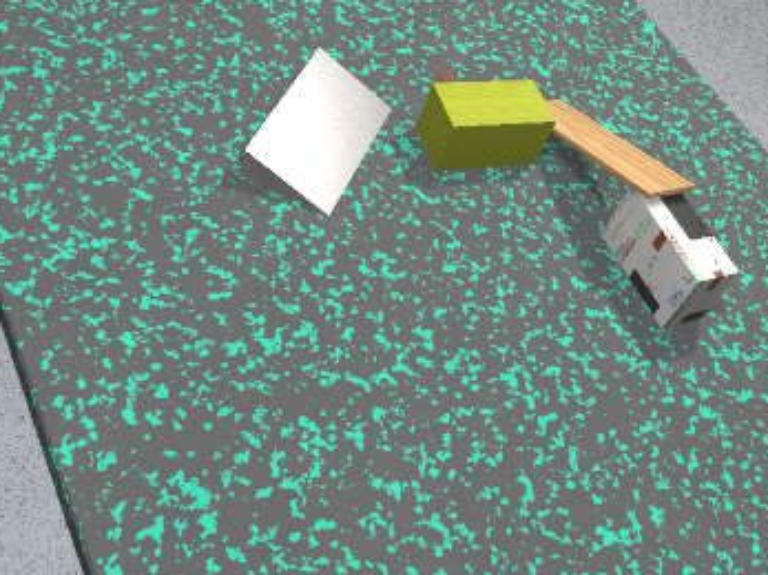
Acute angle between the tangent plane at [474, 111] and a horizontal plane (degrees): 0°
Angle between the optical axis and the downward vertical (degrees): 40°
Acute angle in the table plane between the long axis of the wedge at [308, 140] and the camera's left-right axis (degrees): 70°
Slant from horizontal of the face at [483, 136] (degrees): 88°
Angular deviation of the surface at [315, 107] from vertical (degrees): 69°
